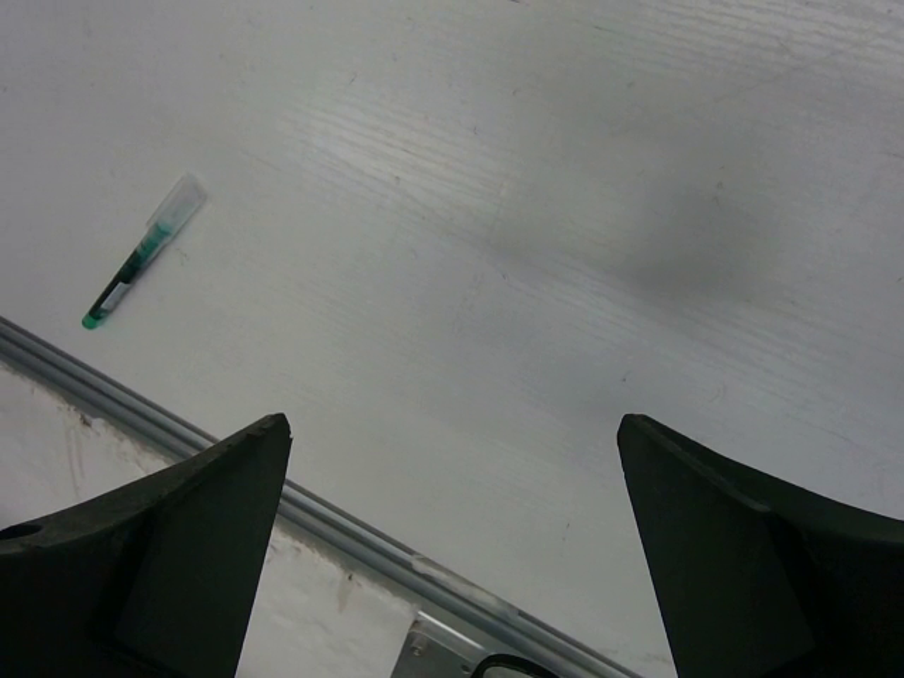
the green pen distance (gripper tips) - 8.1 inches
